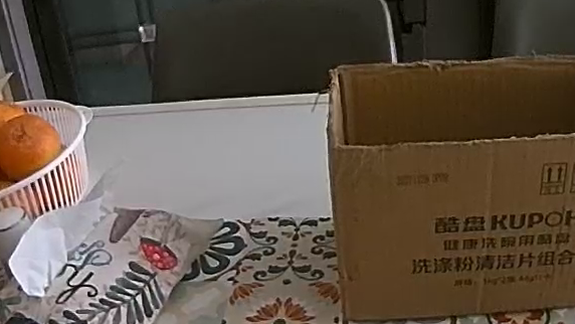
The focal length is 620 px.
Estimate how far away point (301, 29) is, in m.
0.886
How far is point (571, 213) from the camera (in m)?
0.386
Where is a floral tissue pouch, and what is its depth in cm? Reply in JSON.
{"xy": [118, 278], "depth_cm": 44.7}
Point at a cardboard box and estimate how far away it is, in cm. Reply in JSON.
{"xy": [487, 186], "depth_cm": 38.2}
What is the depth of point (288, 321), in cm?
47.0
